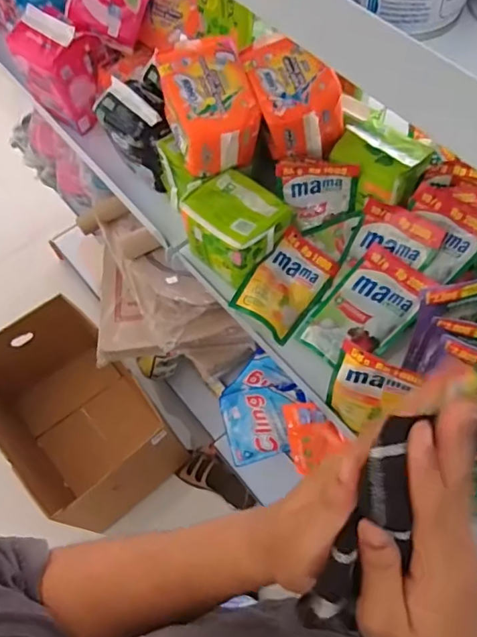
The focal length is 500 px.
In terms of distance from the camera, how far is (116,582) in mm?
325

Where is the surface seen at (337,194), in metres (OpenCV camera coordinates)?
(0.117, -0.146, 0.597)

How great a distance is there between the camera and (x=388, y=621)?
0.800 ft

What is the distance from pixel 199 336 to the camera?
92.1cm

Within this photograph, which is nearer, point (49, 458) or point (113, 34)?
point (113, 34)

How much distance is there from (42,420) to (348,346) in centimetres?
122.3

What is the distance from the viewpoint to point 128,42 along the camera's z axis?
2.287 feet

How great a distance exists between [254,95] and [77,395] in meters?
1.16

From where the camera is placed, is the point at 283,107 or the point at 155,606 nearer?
the point at 155,606

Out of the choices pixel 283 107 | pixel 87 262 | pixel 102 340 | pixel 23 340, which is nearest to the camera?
pixel 283 107

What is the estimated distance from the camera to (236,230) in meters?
0.56

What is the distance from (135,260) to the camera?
3.216 feet

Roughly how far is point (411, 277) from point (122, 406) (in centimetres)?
113.6

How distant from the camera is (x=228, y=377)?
93.8 centimetres

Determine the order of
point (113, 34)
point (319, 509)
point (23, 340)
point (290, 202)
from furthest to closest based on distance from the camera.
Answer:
point (23, 340), point (113, 34), point (290, 202), point (319, 509)

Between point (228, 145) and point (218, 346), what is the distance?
1.477ft

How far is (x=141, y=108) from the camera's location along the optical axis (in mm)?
620

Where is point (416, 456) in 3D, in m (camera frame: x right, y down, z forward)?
(0.083, 0.064, 0.228)

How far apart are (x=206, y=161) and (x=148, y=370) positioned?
85.9 cm

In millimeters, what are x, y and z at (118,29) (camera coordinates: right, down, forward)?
(-155, -373, 681)

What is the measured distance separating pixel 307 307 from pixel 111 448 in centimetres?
110.0

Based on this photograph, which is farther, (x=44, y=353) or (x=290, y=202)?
(x=44, y=353)

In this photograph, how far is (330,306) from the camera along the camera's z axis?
1.871 ft
